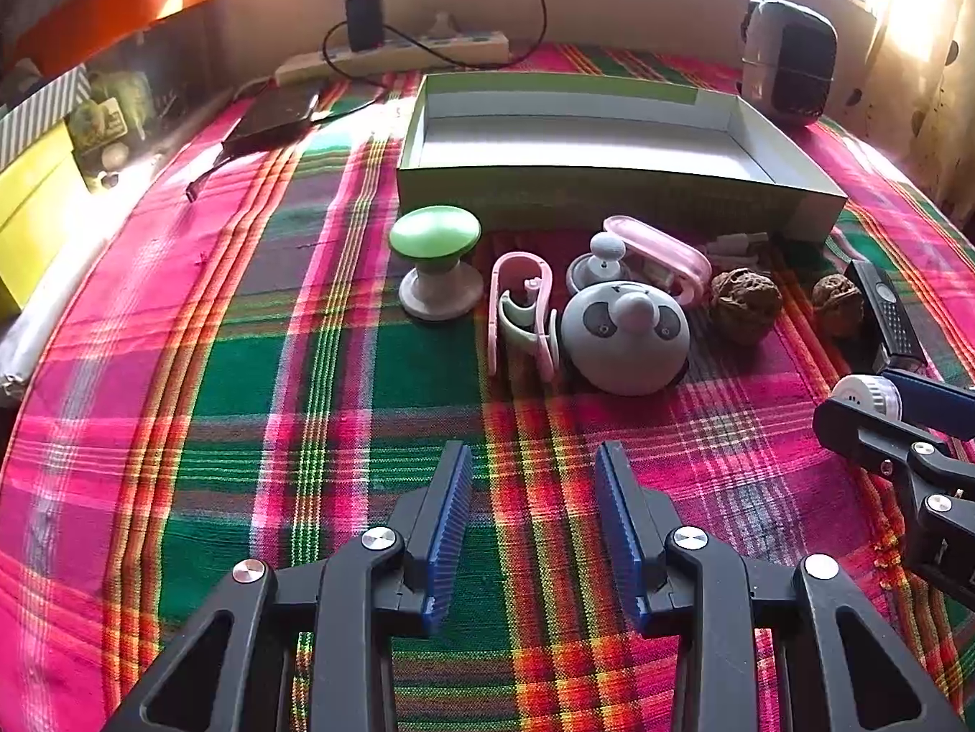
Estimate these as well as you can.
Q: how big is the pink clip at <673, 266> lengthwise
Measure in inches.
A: around 1.9 inches
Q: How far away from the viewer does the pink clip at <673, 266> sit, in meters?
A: around 0.159 meters
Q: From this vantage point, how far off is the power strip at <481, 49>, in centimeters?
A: around 38.6 centimeters
